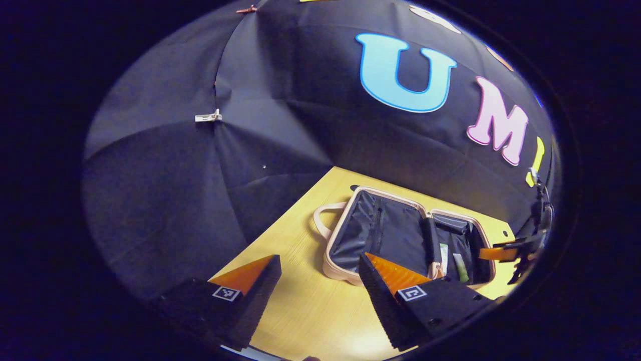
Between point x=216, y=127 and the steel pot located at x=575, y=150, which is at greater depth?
Not in the image.
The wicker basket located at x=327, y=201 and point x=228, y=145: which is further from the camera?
Not in frame.
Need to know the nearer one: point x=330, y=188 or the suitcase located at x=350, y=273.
suitcase located at x=350, y=273
